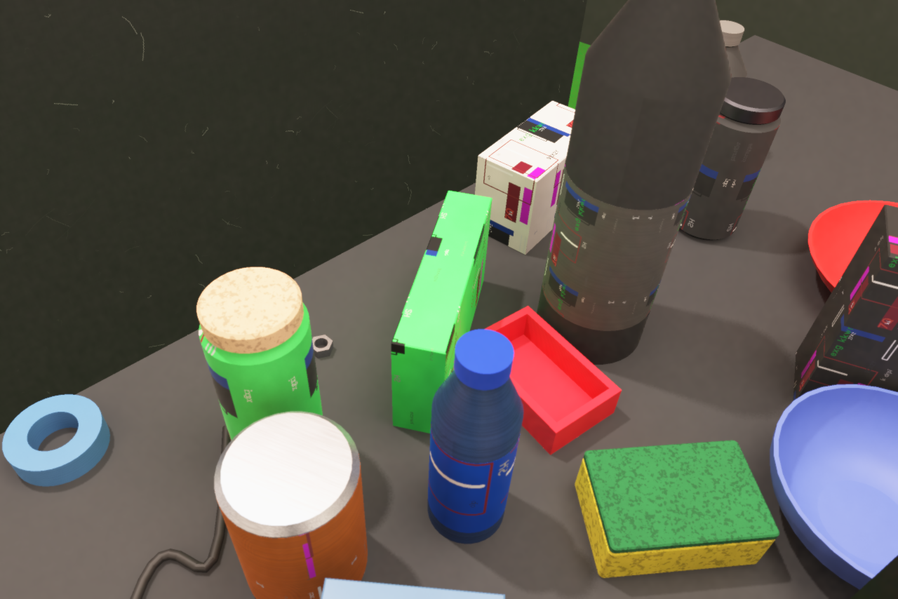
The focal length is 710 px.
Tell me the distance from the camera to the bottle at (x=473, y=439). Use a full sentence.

From the viewpoint of this photo, the bottle at (x=473, y=439) is 14.7 inches away.

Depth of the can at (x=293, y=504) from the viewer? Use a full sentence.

The camera sees the can at (x=293, y=504) at a depth of 13.7 inches.

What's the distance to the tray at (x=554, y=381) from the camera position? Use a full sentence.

Along the camera's viewing axis, the tray at (x=554, y=381) is 21.5 inches out.

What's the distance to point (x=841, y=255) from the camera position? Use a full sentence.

The estimated depth of point (x=841, y=255) from the camera is 26.0 inches.

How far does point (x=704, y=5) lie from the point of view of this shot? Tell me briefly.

Point (x=704, y=5) sits 15.3 inches from the camera.

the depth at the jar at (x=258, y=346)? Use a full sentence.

The distance between the lens and the jar at (x=258, y=346) is 14.9 inches.

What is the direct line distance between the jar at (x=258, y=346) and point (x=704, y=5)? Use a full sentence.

Between the jar at (x=258, y=346) and point (x=704, y=5), the distance is 12.1 inches.

